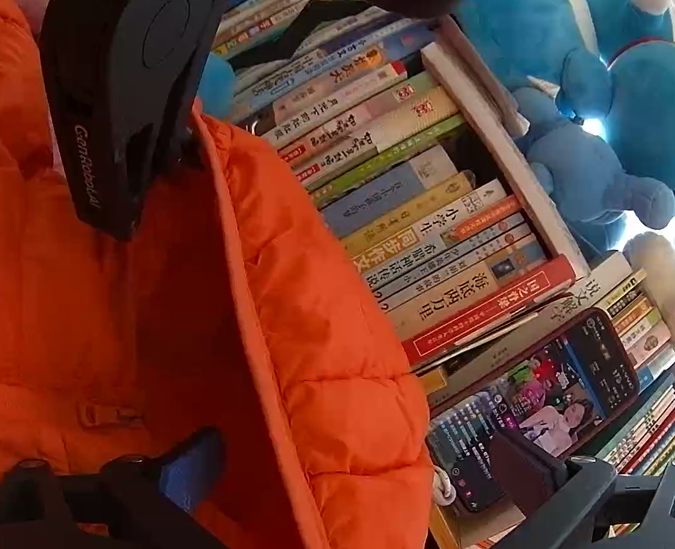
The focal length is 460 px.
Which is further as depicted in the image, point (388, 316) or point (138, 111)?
point (388, 316)

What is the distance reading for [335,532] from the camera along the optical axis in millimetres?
116

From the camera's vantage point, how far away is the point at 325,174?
33.0cm

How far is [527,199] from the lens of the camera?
28.6cm

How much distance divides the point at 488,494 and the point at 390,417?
0.168 metres

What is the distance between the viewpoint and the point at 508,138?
0.291 m

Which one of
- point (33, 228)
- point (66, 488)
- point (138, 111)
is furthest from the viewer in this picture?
point (33, 228)

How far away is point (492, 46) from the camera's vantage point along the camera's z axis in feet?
1.025

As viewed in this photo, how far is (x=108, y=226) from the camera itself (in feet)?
0.402

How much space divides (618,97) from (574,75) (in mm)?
39

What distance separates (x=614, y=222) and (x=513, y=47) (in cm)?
16.0

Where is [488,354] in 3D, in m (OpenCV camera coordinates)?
(0.101, 0.053, 0.297)

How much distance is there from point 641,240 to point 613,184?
69 millimetres

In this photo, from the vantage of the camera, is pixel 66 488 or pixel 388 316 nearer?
pixel 66 488

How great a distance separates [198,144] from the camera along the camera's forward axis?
0.146m

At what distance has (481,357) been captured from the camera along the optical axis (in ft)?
0.971

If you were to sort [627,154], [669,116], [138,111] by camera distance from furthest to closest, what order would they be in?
1. [627,154]
2. [669,116]
3. [138,111]

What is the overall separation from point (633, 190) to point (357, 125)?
20.5 cm

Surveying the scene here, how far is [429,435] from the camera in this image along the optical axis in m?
0.271

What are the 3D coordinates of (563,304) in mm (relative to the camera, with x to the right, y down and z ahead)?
(167, 19, 317)

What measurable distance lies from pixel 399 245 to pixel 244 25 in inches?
8.32

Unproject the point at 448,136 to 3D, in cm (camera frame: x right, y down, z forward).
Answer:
(7.9, -10.2, 32.4)

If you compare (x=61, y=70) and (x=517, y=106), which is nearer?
(x=61, y=70)
